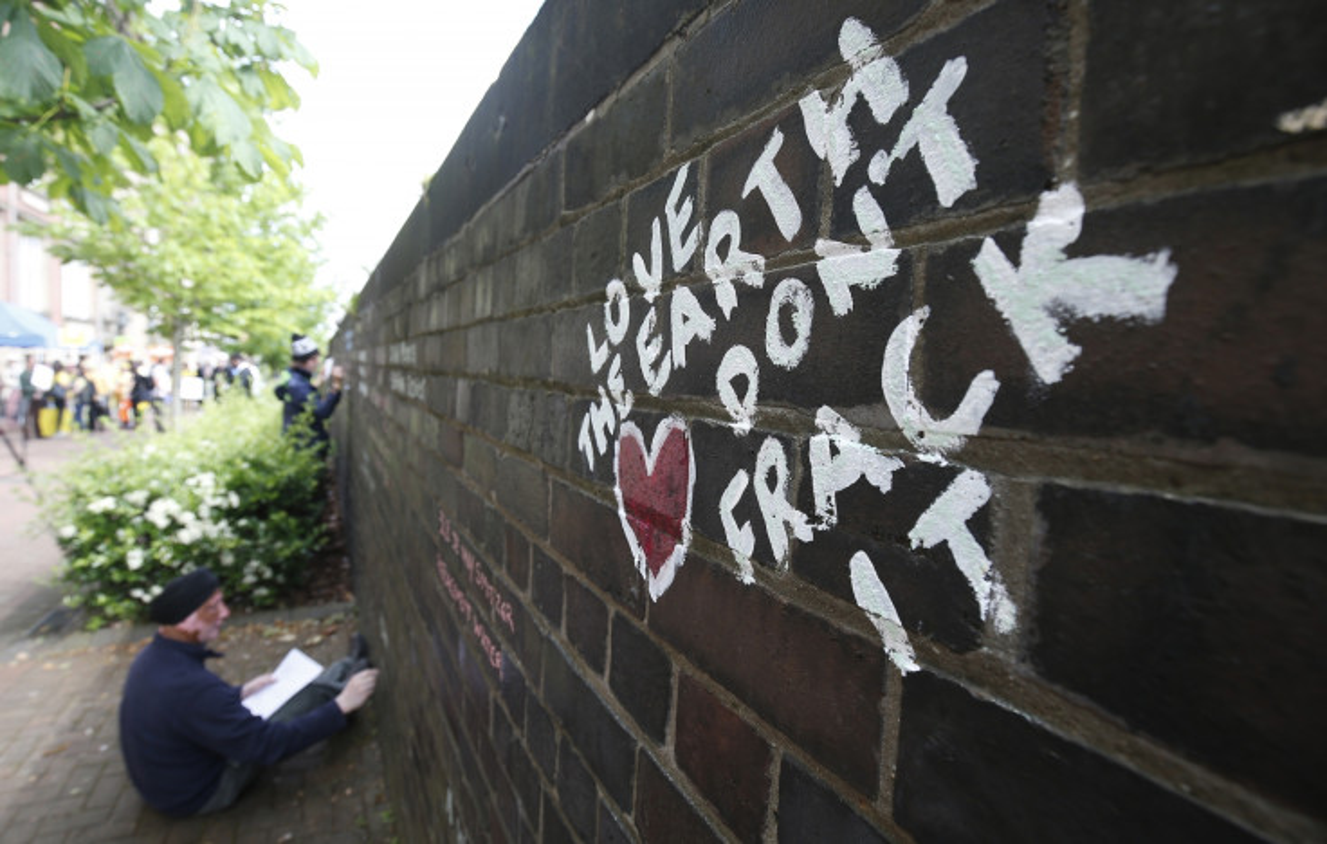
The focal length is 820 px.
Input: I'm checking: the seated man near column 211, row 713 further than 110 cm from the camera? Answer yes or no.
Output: Yes.
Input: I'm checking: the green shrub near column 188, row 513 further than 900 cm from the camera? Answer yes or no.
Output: No.
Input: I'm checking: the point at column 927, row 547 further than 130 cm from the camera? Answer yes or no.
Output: No.
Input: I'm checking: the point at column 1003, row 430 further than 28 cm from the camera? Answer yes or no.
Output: Yes.
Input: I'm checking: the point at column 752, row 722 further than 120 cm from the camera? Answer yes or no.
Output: No.
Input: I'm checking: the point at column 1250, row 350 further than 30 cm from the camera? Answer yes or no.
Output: Yes.
